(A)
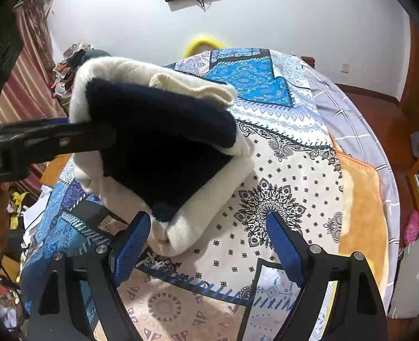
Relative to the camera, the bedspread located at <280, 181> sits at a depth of 233 mm.
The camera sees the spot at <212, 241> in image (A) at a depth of 165 mm.
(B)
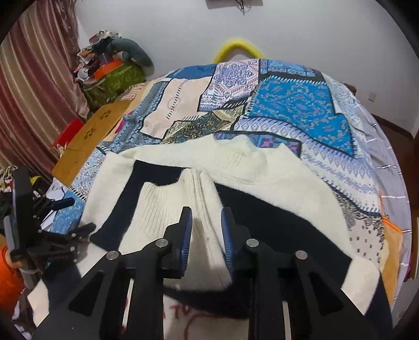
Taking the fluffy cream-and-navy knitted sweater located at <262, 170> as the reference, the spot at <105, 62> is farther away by 791 mm.
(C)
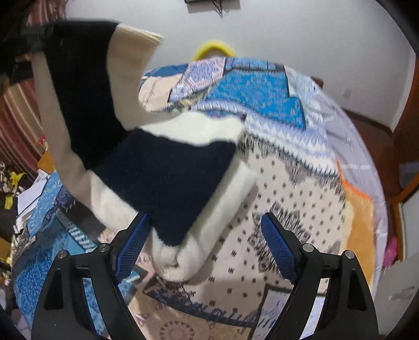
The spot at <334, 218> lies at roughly 193 mm from the camera.
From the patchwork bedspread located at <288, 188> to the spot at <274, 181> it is 26 mm.
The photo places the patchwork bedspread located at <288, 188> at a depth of 219 mm.
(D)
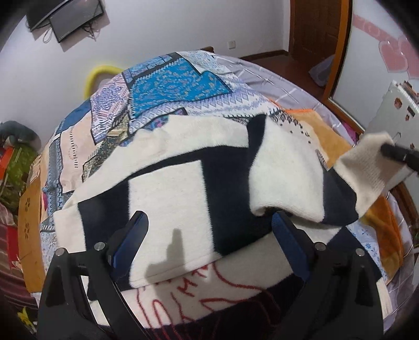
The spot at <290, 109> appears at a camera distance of 377 mm.
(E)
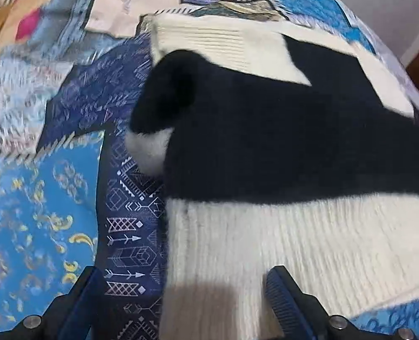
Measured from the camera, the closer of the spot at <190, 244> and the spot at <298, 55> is the spot at <190, 244>.
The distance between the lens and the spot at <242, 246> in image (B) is 76 mm.
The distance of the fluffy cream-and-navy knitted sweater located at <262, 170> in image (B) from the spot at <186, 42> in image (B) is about 1407 mm.
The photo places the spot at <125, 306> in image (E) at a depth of 114 mm.
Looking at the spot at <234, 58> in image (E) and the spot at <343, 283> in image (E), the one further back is the spot at <234, 58> in image (E).
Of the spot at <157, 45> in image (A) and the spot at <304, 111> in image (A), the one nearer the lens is the spot at <304, 111> in image (A).
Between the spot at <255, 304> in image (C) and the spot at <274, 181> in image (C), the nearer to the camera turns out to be the spot at <255, 304> in image (C).
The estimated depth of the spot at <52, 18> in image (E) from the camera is 309 mm.
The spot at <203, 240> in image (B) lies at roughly 144 mm from the camera.
